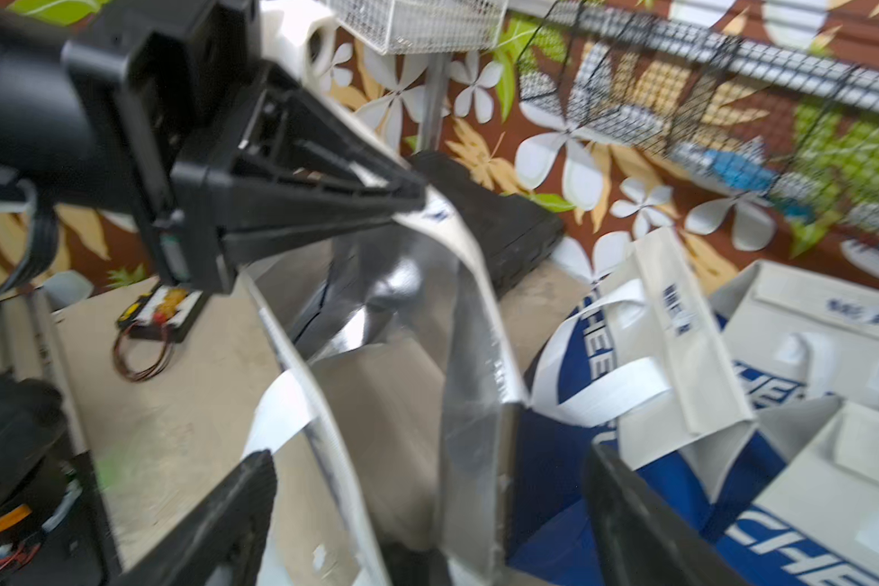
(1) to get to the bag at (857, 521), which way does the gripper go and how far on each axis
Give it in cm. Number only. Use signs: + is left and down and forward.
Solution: (-26.0, 14.9, 7.7)
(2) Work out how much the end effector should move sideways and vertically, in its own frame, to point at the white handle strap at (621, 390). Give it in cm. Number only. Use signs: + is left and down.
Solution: (-13.6, 11.0)
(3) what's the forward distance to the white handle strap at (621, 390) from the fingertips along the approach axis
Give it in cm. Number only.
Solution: 13.7
